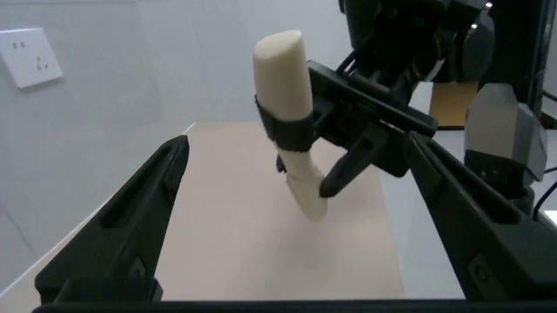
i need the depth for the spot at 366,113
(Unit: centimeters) approximately 21.6 cm
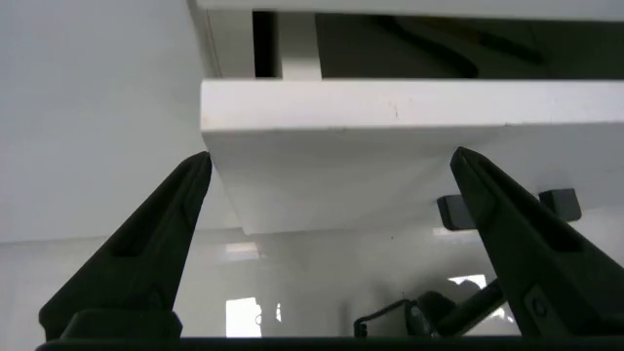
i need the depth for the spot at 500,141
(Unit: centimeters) approximately 12.3 cm
